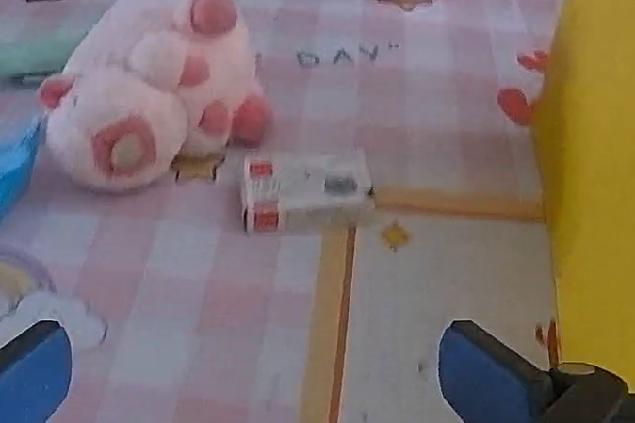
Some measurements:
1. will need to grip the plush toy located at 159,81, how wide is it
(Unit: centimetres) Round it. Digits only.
9
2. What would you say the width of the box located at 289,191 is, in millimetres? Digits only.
33
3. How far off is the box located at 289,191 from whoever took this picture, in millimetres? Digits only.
297
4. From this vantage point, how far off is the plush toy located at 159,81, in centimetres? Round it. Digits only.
29
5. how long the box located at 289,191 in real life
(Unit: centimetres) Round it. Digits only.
5
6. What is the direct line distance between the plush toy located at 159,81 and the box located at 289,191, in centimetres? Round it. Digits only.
7
